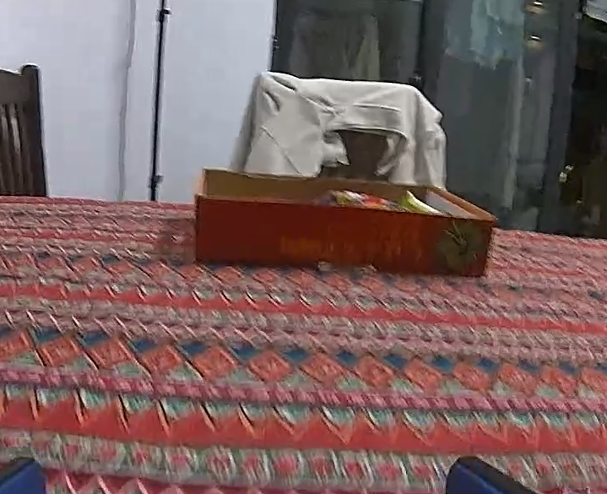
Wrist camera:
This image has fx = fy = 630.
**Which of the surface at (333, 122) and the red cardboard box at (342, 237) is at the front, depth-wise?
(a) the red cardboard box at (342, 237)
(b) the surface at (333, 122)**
a

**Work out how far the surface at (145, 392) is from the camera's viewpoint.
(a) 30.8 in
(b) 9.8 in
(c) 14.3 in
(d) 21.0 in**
c

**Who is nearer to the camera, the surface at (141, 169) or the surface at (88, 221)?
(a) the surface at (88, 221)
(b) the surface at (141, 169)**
a

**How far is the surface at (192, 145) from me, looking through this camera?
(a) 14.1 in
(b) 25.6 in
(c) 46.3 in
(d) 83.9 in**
d

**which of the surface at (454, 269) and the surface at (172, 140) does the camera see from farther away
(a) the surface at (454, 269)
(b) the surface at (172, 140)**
b

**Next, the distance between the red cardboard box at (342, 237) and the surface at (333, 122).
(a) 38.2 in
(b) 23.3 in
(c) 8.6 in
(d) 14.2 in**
a

